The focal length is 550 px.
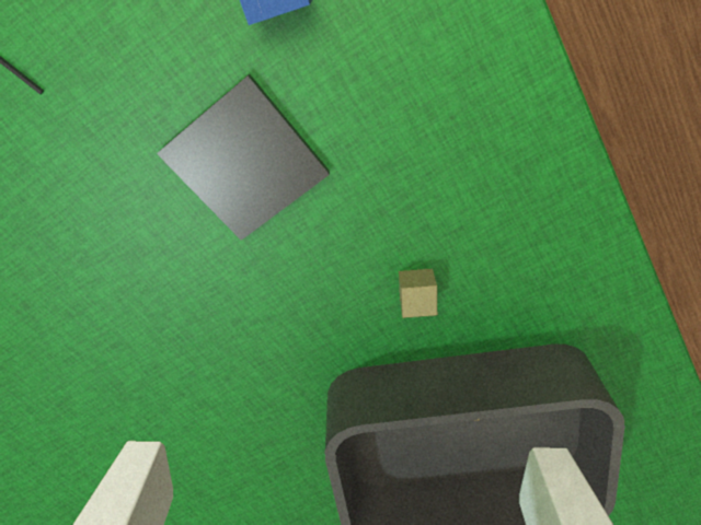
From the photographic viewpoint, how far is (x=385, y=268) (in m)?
0.37

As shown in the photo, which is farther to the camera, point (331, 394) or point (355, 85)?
point (331, 394)

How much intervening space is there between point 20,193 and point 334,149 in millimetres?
199

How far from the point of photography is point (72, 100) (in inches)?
12.54

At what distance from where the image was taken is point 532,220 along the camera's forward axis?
1.171 feet

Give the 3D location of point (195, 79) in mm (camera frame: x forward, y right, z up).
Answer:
(313, -88, 104)

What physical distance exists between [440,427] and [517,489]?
0.08m

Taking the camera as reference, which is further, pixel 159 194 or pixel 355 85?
pixel 159 194

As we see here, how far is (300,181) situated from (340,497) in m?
0.23

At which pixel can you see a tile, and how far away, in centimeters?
(244, 159), 32.8 centimeters

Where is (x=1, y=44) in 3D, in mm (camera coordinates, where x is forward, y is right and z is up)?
(304, -191, 120)

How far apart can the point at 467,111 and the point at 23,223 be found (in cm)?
28.7

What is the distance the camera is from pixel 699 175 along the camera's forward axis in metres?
1.06

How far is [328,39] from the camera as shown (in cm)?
30.4

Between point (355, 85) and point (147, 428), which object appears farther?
point (147, 428)

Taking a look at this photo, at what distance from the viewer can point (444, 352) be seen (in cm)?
40.9

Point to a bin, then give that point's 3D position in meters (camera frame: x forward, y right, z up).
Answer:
(466, 453), at (0.455, 0.095, -0.157)

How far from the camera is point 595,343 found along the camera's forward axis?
0.41 meters

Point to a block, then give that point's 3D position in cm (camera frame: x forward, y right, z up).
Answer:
[417,293], at (35.6, 4.3, -2.0)

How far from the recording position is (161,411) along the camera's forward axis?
0.43 metres
